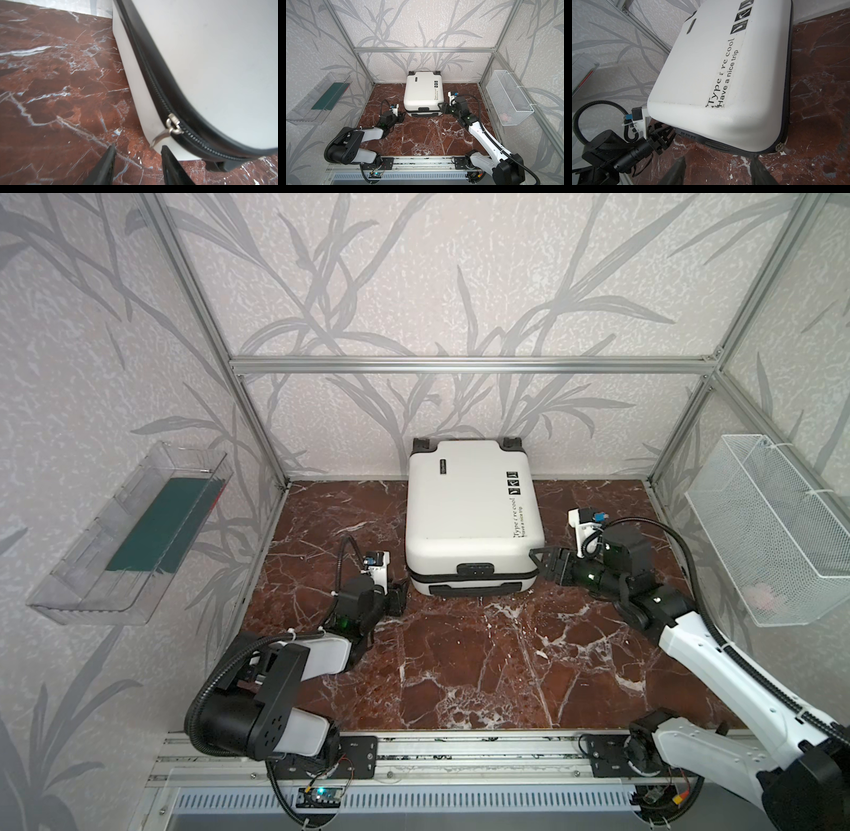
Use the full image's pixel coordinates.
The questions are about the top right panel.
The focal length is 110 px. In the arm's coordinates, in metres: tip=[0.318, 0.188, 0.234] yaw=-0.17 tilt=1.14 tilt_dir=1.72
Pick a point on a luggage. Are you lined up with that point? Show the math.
Luggage: pixel (707, 76)
Spot straight below the gripper: (771, 170)
Offset right in the image: about -0.022 m
Offset up in the image: about 0.114 m
Image right, in the arm's axes = (cos(yaw), sin(yaw)) = (cos(-0.17), sin(-0.17)) = (0.986, -0.169)
Image up, in the arm's axes = (-sin(yaw), cos(yaw)) = (0.169, 0.986)
Move = offset right * image right + offset up * image up = -0.022 * (0.986, -0.169) + 0.114 * (0.169, 0.986) = (-0.002, 0.116) m
Target = tip + move = (0.318, 0.188) + (-0.002, 0.116) = (0.316, 0.304) m
Length of the move = sqrt((-0.002)^2 + 0.116^2) = 0.116 m
Lined up (within 0.02 m)? 0.116 >= 0.02, so no
